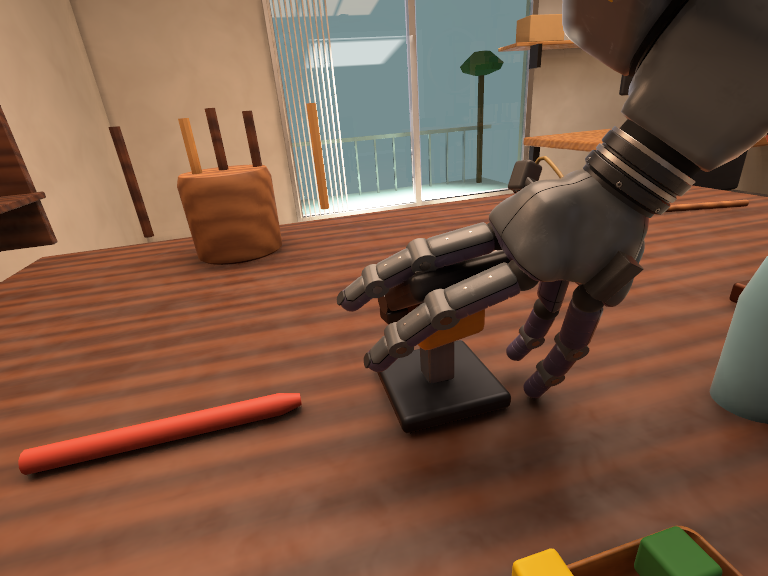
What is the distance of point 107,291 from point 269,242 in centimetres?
31.1

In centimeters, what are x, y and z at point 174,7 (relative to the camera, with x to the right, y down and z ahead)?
(-158.3, -211.9, 302.9)

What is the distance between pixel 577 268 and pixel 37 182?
2.723m

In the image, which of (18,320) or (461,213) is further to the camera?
(461,213)

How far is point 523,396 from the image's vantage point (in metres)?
0.400

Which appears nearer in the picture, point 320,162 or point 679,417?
point 679,417

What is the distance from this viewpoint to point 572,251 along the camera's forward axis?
252mm

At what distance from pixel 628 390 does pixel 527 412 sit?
0.357 feet

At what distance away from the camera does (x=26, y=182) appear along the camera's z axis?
4.140ft

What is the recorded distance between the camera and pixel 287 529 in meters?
0.289

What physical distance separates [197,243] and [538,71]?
4172 millimetres

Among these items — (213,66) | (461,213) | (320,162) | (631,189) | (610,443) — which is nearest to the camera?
(631,189)

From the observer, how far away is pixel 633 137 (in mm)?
237

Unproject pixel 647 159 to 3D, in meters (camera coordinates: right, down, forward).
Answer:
(0.151, -0.073, 0.229)

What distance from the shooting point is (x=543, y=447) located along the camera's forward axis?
340mm

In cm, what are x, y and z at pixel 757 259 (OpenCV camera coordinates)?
(61.8, -4.7, 66.3)

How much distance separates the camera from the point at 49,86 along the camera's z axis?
2.384 m

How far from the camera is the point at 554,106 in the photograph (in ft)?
13.511

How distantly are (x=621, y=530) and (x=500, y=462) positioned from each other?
8.9 cm

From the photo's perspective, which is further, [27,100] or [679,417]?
[27,100]

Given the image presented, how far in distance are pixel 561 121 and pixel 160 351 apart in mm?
4631

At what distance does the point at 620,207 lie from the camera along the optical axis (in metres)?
0.244

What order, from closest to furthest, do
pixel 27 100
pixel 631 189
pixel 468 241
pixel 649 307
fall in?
1. pixel 631 189
2. pixel 468 241
3. pixel 649 307
4. pixel 27 100
